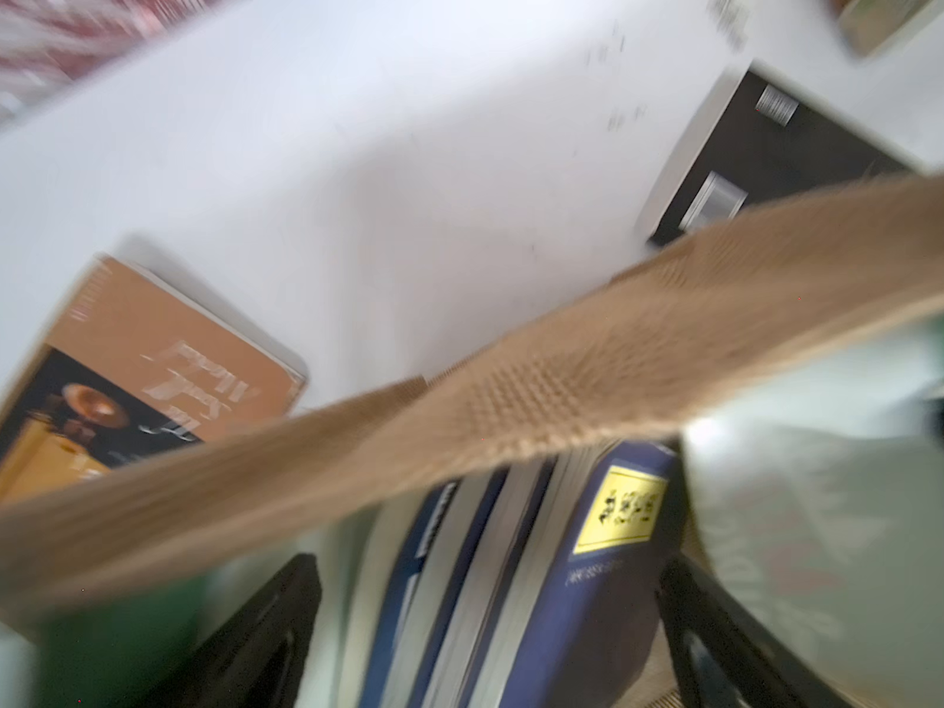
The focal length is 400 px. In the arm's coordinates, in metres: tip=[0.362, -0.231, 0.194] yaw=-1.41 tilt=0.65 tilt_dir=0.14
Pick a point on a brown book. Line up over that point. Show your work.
Brown book: pixel (124, 367)
Spot straight below the gripper: (482, 475)
Offset right in the image ≈ -0.235 m
Offset up in the image ≈ 0.068 m
Image right, in the arm's axes = (cos(yaw), sin(yaw)) = (cos(-1.41), sin(-1.41)) = (0.160, -0.987)
Image up, in the arm's axes = (-sin(yaw), cos(yaw)) = (0.987, 0.160)
Move = offset right × image right + offset up × image up = -0.235 × (0.160, -0.987) + 0.068 × (0.987, 0.160) = (0.030, 0.243) m
Target = tip + move = (0.362, -0.231) + (0.030, 0.243) = (0.392, 0.012) m
Length of the move = √(0.030² + 0.243²) = 0.245 m
Lined up already (within 0.02 m)? 0.245 ≥ 0.02, so no
